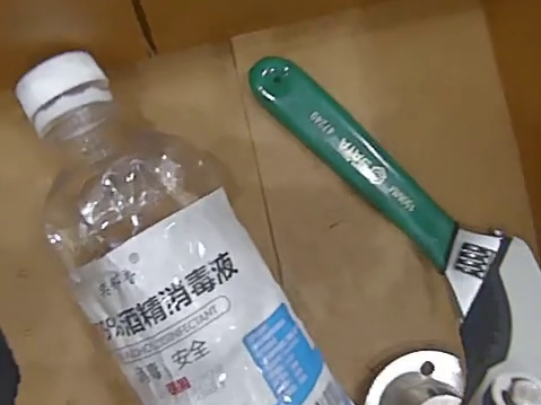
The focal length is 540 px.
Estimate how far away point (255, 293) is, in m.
0.172
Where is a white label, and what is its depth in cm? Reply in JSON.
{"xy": [241, 396], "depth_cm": 16.3}
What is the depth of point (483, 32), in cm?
23.6
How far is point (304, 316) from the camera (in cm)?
23.6
